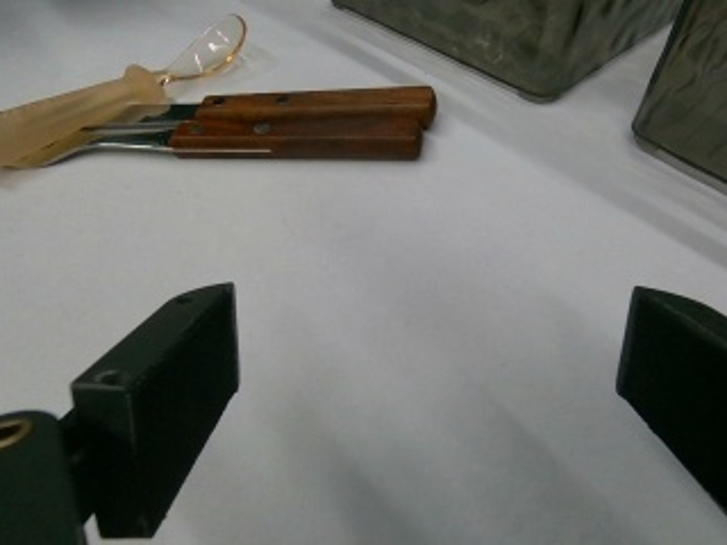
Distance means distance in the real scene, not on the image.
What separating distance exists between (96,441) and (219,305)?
0.025m

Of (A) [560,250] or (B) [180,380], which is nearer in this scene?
(B) [180,380]

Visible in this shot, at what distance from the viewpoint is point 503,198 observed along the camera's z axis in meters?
0.171

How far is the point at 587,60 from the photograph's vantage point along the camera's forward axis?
0.659 feet

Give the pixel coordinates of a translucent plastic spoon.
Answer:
(69,112)

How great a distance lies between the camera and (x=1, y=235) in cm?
18.3

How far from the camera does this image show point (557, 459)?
0.382 ft

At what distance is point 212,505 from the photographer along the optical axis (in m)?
0.118

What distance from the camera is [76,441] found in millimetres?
63

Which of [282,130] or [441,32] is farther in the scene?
[441,32]

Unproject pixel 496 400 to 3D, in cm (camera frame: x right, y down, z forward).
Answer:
(3.4, 3.3, 12.7)

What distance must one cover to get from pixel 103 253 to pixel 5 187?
6.5 cm

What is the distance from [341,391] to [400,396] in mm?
16

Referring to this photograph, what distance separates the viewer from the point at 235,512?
0.116m

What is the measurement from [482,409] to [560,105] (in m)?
0.137

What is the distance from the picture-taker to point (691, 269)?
0.146 meters

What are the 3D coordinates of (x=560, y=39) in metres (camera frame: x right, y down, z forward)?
(0.074, -0.088, 0.183)

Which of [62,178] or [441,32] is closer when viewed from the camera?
[62,178]
